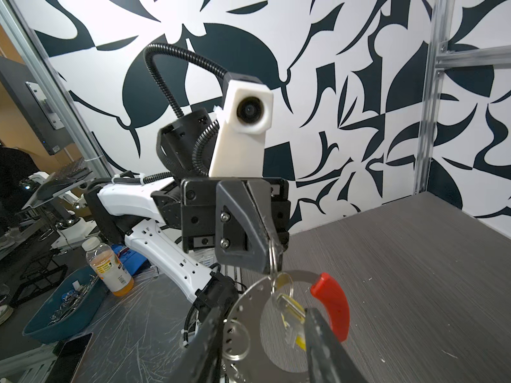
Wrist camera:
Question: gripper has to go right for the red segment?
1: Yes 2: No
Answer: 1

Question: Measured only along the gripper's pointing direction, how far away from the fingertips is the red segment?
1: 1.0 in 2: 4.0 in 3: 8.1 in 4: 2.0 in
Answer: 1

